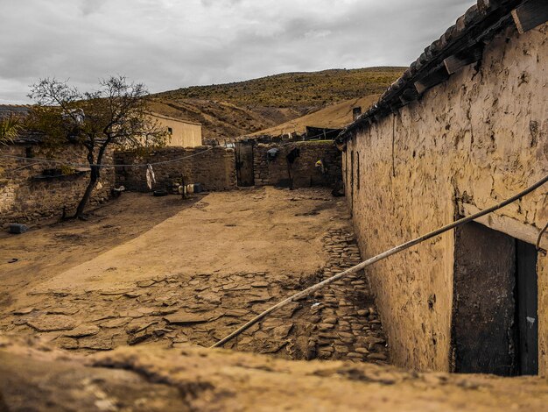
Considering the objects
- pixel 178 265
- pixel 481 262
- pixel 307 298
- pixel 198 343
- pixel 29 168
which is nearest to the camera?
pixel 481 262

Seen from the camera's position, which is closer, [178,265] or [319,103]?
[178,265]

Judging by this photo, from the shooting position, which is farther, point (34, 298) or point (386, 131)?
point (34, 298)

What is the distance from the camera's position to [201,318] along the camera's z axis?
18.0ft

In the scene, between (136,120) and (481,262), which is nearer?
(481,262)

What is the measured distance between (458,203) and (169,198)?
1556cm

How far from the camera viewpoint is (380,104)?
14.9ft

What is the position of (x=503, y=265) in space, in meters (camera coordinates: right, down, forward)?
(1.59, 0.41, 2.42)

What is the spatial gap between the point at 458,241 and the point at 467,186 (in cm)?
38

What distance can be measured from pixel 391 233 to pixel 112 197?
53.1 feet

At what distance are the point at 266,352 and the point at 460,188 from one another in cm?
321

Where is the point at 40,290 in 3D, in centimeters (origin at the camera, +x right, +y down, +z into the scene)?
(-455, 165, 684)

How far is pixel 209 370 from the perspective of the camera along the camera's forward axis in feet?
3.63

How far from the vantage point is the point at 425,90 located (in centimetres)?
315

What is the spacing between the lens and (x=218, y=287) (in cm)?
666

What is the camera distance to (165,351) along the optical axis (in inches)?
48.2

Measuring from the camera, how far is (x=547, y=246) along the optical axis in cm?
157

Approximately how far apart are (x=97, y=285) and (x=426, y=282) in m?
6.29

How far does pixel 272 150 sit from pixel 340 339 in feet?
42.5

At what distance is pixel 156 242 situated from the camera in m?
10.2

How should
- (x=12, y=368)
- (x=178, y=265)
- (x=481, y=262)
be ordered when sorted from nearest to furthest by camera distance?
(x=12, y=368), (x=481, y=262), (x=178, y=265)

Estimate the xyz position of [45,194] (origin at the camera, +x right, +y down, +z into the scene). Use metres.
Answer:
(-9.20, -0.47, 14.09)

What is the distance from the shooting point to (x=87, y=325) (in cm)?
538
